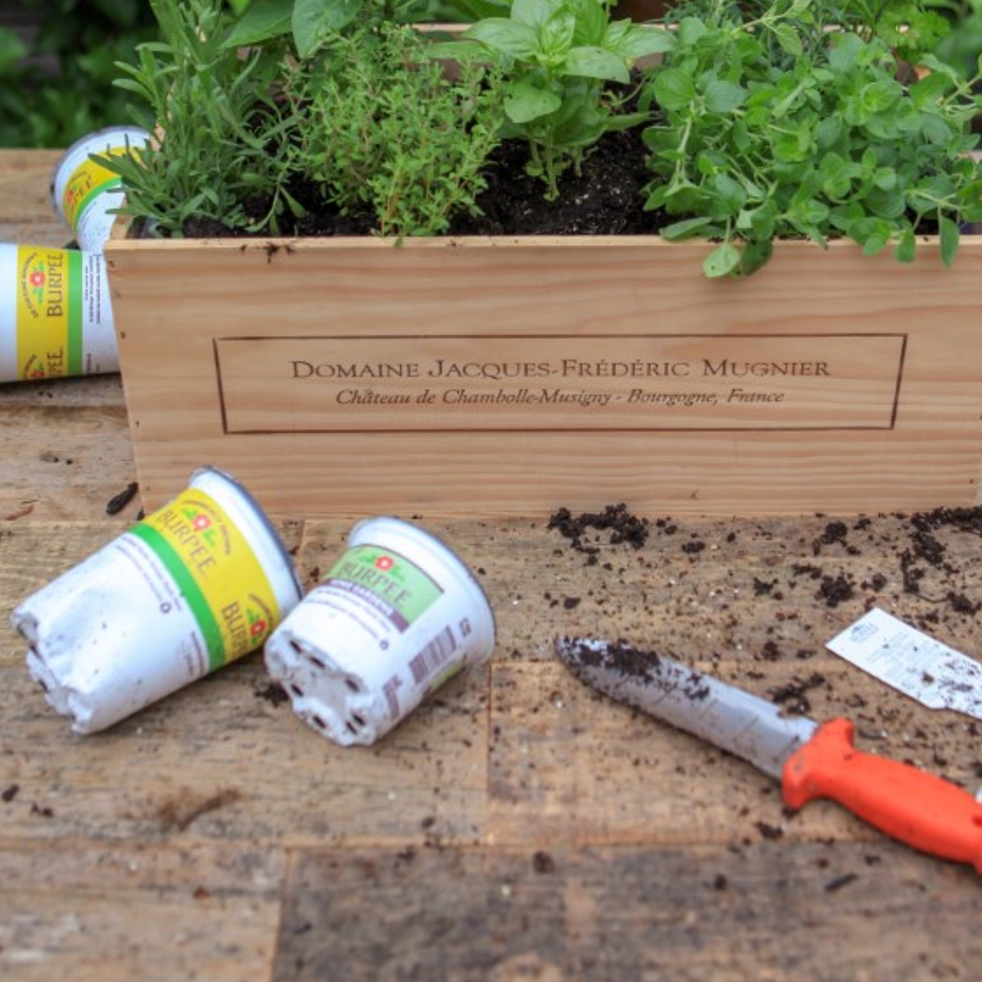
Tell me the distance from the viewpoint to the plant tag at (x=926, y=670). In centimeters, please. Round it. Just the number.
113
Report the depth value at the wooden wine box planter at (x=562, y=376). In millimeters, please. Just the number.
1217
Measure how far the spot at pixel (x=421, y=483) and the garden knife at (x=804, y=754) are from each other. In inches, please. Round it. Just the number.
12
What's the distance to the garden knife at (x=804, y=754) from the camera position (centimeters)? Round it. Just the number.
106
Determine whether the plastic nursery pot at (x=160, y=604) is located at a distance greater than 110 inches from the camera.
no
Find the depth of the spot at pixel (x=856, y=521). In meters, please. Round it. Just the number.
1.26
